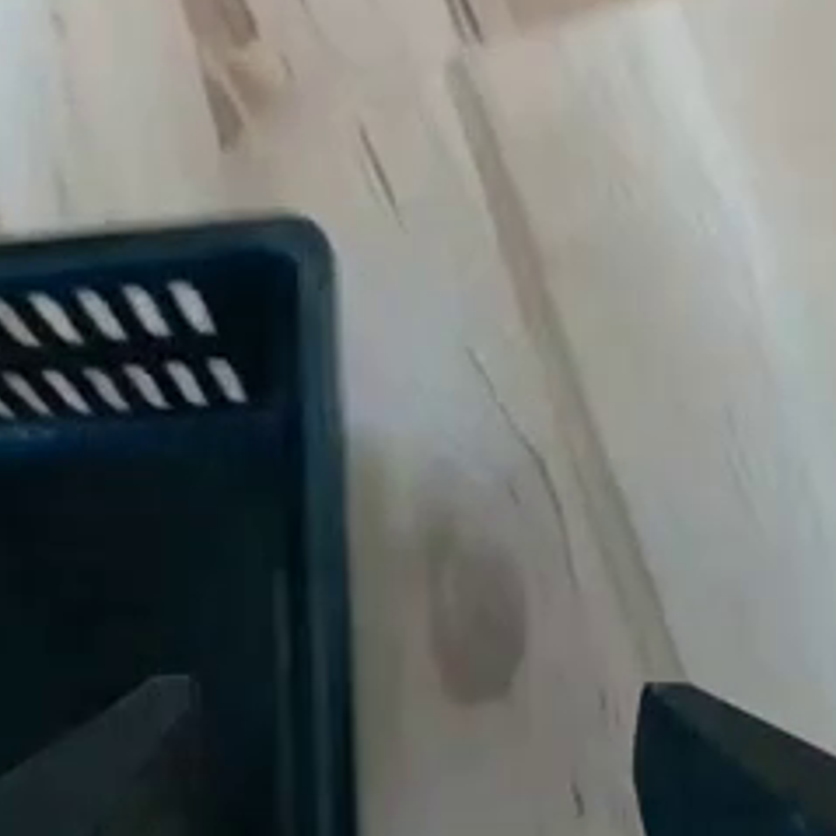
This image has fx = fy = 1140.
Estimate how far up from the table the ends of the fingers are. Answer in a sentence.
The tool tip's height over the table is 3.3 inches.
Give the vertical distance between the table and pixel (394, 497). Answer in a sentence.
Pixel (394, 497) is 0.0 inches above the table.
